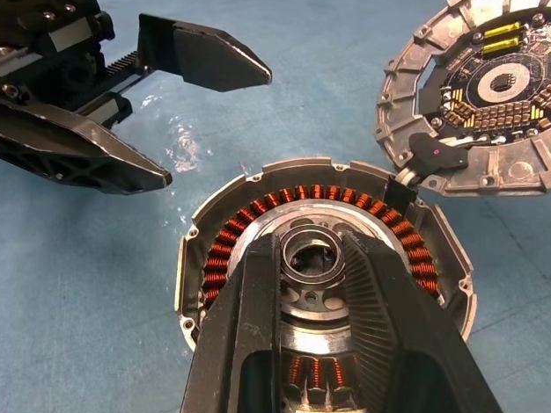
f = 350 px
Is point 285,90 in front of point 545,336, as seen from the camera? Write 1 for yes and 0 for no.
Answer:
0
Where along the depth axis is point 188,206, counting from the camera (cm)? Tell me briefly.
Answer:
17.6 cm from the camera.
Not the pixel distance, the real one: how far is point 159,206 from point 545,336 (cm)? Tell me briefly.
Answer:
Around 17.3 cm, point to point.
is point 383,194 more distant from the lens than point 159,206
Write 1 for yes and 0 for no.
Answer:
0
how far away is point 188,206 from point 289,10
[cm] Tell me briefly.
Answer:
approx 24.1 cm
